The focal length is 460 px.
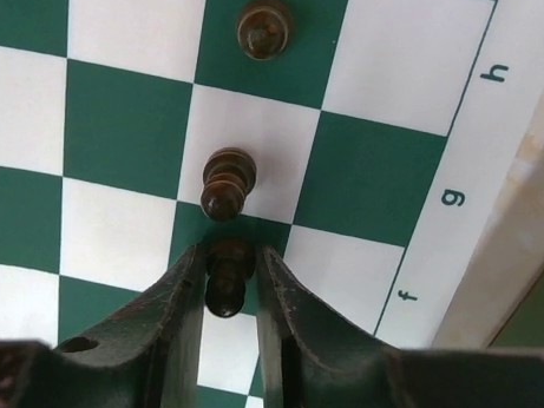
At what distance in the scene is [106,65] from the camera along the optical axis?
0.13 m

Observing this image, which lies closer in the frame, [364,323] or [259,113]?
[259,113]

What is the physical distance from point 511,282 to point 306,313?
95mm

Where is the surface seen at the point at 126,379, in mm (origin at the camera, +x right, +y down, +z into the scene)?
(-16, 19, 49)

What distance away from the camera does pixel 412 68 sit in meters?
0.13

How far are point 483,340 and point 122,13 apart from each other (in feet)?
0.51

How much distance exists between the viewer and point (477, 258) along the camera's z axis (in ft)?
0.50

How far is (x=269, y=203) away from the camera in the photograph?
14.3 centimetres

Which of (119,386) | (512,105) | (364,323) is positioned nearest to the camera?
(119,386)

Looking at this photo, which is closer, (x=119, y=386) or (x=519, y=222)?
(x=119, y=386)

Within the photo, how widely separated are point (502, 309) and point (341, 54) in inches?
3.97

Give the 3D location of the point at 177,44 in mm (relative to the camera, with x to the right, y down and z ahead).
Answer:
(-26, -44, 125)

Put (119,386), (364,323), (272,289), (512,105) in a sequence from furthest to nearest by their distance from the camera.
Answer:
(364,323)
(512,105)
(272,289)
(119,386)

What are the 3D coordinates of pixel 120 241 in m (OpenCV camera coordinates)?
(-0.050, 0.012, 0.150)

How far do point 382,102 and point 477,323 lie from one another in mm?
85

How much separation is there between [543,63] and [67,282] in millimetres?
160

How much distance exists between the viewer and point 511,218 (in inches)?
5.74

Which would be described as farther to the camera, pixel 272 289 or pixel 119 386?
pixel 272 289

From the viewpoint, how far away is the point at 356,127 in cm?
13.4

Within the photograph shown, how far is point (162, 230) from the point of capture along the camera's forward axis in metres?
0.15

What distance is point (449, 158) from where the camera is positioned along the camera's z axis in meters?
0.14

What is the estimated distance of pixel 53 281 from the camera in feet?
0.51

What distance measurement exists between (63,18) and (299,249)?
9.7 centimetres
